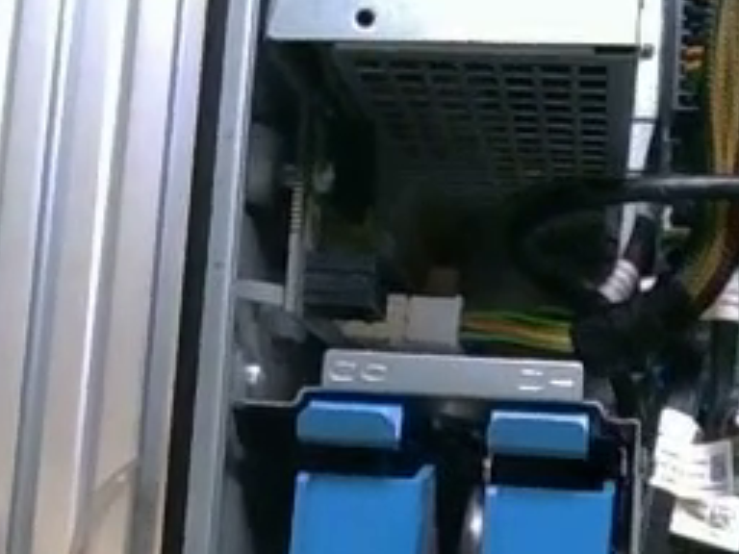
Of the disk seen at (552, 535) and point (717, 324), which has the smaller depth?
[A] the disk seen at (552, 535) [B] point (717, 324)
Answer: A
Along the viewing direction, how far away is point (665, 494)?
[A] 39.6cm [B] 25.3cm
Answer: B
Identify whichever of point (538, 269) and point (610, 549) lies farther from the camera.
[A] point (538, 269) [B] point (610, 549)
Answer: A
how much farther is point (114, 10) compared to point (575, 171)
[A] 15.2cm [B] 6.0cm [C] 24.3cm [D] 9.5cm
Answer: A
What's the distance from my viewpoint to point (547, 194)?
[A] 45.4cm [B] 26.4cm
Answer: B
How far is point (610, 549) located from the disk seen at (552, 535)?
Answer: 1.0cm.
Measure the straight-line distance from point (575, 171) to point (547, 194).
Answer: 1.2cm.
